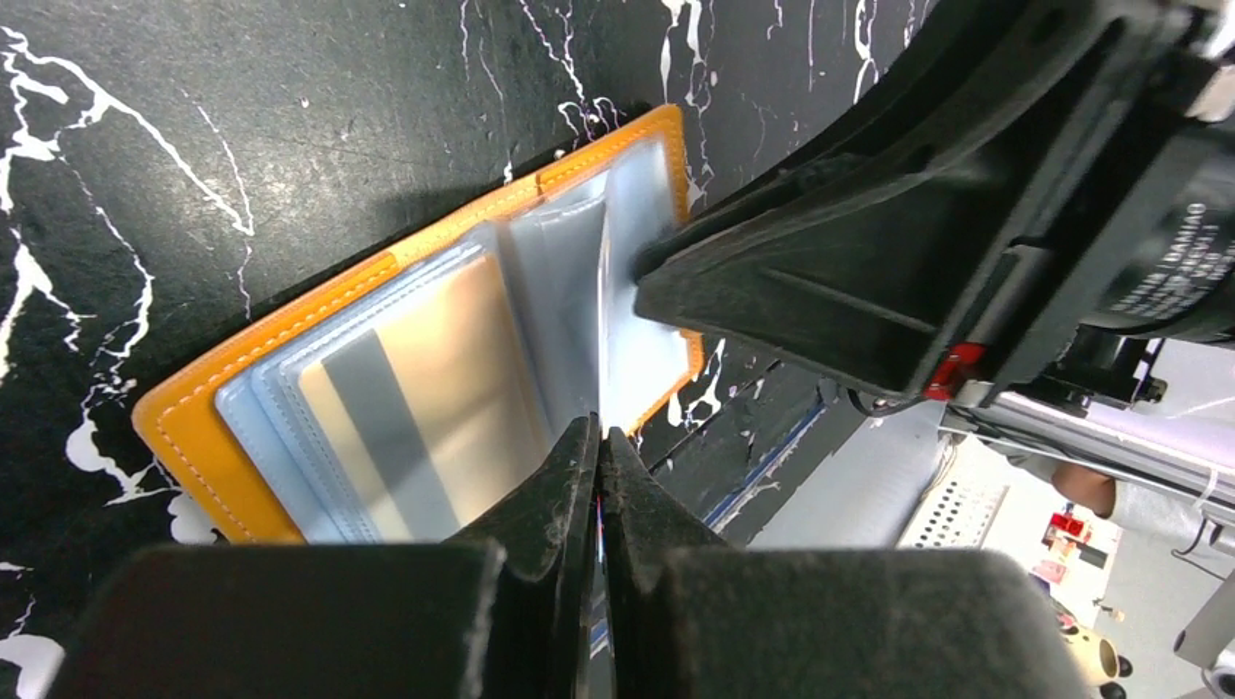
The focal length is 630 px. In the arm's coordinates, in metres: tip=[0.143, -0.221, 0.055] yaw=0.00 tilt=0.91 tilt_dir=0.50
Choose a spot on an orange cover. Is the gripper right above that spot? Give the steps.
Orange cover: at (178, 423)
Where the gripper would land: (506, 384)
Gap right in the picture ≈ -0.072 m
Gap up in the picture ≈ 0.022 m, ignoring height (the point only appears below the landing spot because of the viewpoint)
Picture right, in the arm's axes = (cos(yaw), sin(yaw)) = (cos(0.00), sin(0.00)) = (1.000, 0.000)
Picture up, in the arm's axes = (-sin(yaw), cos(yaw)) = (0.000, 1.000)
Move = gap right * picture right + gap up * picture up = -0.072 * (1.000, 0.000) + 0.022 * (0.000, 1.000) = (-0.072, 0.022) m
New position = tip + move = (0.143, -0.221) + (-0.072, 0.022) = (0.071, -0.199) m
Length of the move = sqrt((-0.072)^2 + 0.022^2) = 0.075 m
Lined up (within 0.02 m)? 0.075 >= 0.02, so no
